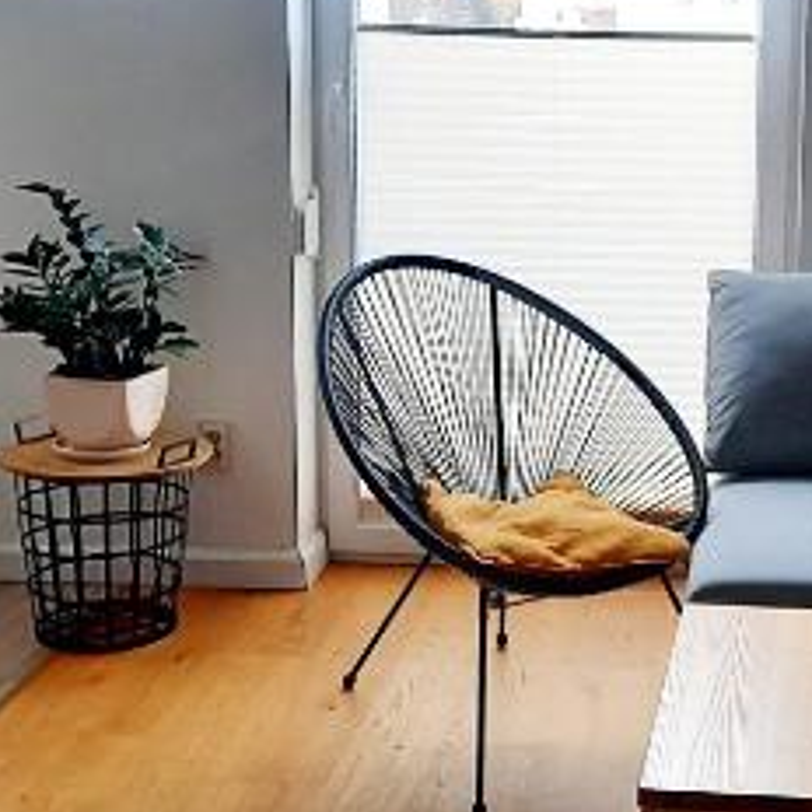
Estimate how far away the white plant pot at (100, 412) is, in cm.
365.6
